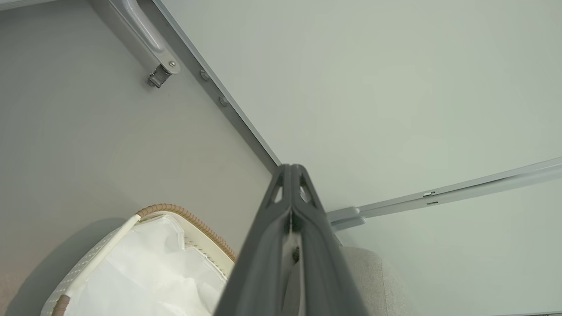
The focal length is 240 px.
Report the depth value at the spot at <400, 49>.
Answer:
54.9 cm, roughly.
Depth estimate for the spot at <347, 138>, please.
Answer:
The spot at <347, 138> sits about 72.9 cm away.
Tell me how far into the scene the spot at <24, 155> sits, measured from the camera.
Answer:
Its depth is about 36.7 cm.
